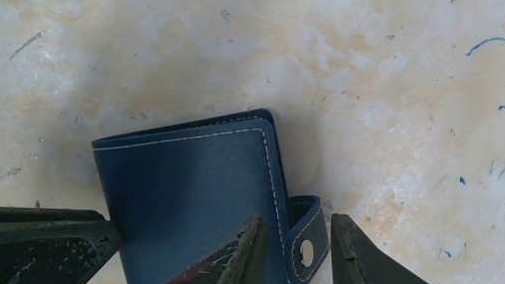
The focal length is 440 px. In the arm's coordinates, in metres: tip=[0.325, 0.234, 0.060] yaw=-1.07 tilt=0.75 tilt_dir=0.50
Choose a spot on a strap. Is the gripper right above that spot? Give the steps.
Strap: at (306, 234)
Where the gripper would land: (301, 201)
Error right in the image ≈ 0.003 m
Error up in the image ≈ -0.010 m
Image right, in the arm's axes = (cos(yaw), sin(yaw)) = (cos(-1.07), sin(-1.07)) = (0.480, -0.877)
Image up, in the arm's axes = (-sin(yaw), cos(yaw)) = (0.877, 0.480)
Move = error right × image right + error up × image up = 0.003 × (0.480, -0.877) + (-0.010) × (0.877, 0.480) = (-0.007, -0.007) m
Target = tip + move = (0.325, 0.234) + (-0.007, -0.007) = (0.318, 0.227) m
Distance to move = √((-0.007)² + (-0.007)²) = 0.010 m
Lined up (within 0.02 m)? 0.010 < 0.02, so yes
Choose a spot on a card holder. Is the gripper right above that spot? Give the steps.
Card holder: at (191, 176)
Where the gripper would land: (301, 201)
Error right in the image ≈ -0.041 m
Error up in the image ≈ 0.013 m
Image right, in the arm's axes = (cos(yaw), sin(yaw)) = (cos(-1.07), sin(-1.07)) = (0.480, -0.877)
Image up, in the arm's axes = (-sin(yaw), cos(yaw)) = (0.877, 0.480)
Move = error right × image right + error up × image up = -0.041 × (0.480, -0.877) + 0.013 × (0.877, 0.480) = (-0.008, 0.042) m
Target = tip + move = (0.325, 0.234) + (-0.008, 0.042) = (0.317, 0.276) m
Distance to move = √((-0.008)² + 0.042²) = 0.043 m
Lined up (within 0.02 m)? 0.043 ≥ 0.02, so no
